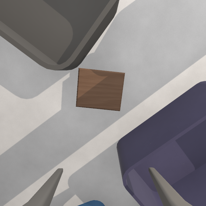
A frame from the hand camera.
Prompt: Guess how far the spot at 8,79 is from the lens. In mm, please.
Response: 198 mm

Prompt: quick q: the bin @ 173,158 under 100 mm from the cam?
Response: nope

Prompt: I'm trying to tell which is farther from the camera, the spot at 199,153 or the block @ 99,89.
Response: the spot at 199,153

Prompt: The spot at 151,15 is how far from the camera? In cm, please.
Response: 18.4 cm

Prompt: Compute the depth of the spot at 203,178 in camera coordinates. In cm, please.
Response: 20.4 cm

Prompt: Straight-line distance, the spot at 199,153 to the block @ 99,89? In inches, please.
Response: 6.6 in

